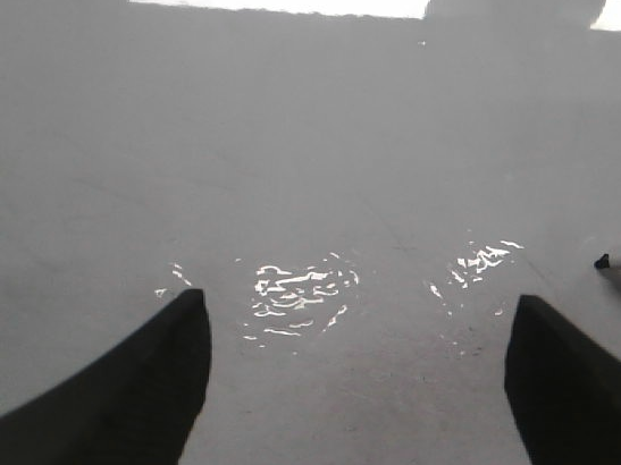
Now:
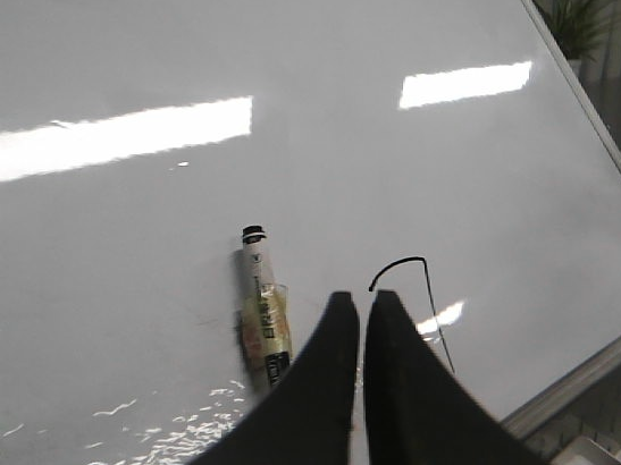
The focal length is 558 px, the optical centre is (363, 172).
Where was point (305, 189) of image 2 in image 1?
[555, 116]
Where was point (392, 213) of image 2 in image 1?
out of view
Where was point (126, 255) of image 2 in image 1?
[336, 141]
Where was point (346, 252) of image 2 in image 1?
[584, 210]
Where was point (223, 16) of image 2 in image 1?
out of view
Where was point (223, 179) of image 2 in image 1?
[462, 76]
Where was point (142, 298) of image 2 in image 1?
[343, 199]
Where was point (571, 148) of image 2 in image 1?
out of view
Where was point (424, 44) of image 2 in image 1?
out of view
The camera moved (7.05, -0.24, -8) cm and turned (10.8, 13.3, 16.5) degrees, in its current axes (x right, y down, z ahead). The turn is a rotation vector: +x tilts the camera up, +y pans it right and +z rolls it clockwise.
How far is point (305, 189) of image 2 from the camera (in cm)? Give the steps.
Same point in image 1: (555, 116)
Lens distortion: small
With the camera's turn undone = (555, 116) rotated by (-10.8, -13.3, -16.5) degrees = (411, 189)
Disparity in x = 411 - 305 = 106 px
Pixels from centre = 411 - 363 = 48 px
Depth = (focal length * move right - pixels from centre * move ahead) / disparity = (558 * 7.05 - 48 * (-8)) / 106 = (3933.9 - (-384)) / 106 = 4317.9 / 106 = 40.7 cm
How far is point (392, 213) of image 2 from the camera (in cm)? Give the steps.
Same point in image 1: out of view, so can't triangulate
Depth by eye ~ 44.0 cm
